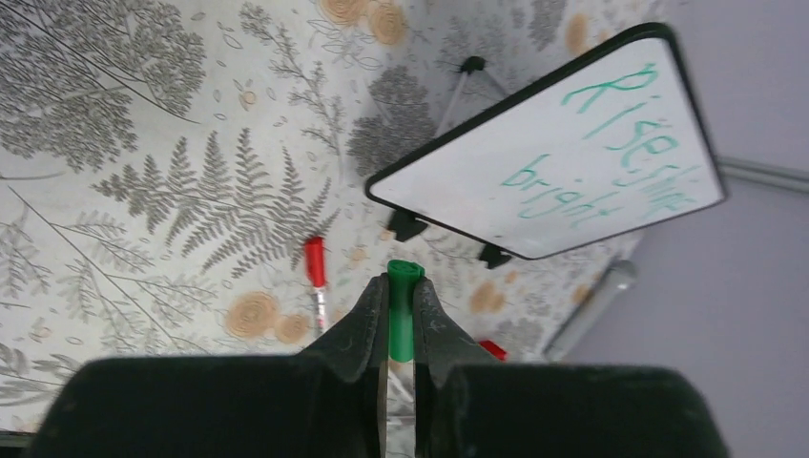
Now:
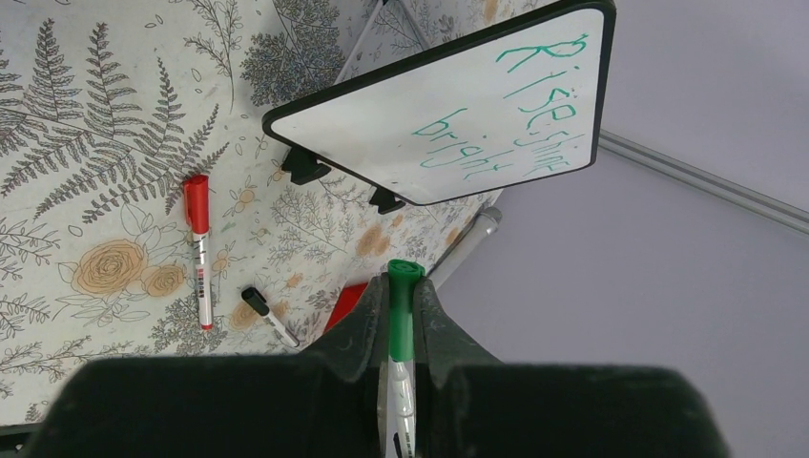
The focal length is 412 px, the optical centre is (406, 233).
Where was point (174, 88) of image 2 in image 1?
[295, 168]
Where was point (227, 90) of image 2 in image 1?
[336, 165]
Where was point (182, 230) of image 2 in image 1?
[305, 284]
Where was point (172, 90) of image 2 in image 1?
[294, 170]
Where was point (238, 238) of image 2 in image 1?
[352, 292]
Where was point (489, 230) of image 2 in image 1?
[623, 286]
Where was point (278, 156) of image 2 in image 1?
[383, 217]
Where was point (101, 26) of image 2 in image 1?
[245, 130]
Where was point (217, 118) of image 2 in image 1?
[329, 189]
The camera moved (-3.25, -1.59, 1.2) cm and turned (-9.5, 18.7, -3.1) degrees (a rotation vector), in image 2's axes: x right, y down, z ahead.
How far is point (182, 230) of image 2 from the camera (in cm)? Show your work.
In image 1: (305, 284)
Lens distortion: small
Corrected for the turn = (305, 284) rotated by (9.5, -18.7, 3.1) degrees = (144, 207)
Shift in x = 144 - 182 = -38 px
Pixels from centre = 144 - 406 = -262 px
Depth = (focal length * move right - pixels from centre * move ahead) / shift = (412 * (-3.25) - (-262) * 1.2) / (-38) = (-1339 - (-314.4)) / (-38) = -1024.6 / (-38) = 27.0 cm
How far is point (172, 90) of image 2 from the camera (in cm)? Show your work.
In image 1: (294, 170)
Lens distortion: small
Corrected for the turn = (294, 170) rotated by (9.5, -18.7, 3.1) degrees = (126, 68)
Shift in x = 126 - 172 = -46 px
Pixels from centre = 126 - 406 = -280 px
Depth = (focal length * move right - pixels from centre * move ahead) / shift = (412 * (-3.25) - (-280) * 1.2) / (-46) = (-1339 - (-336)) / (-46) = -1003 / (-46) = 21.8 cm
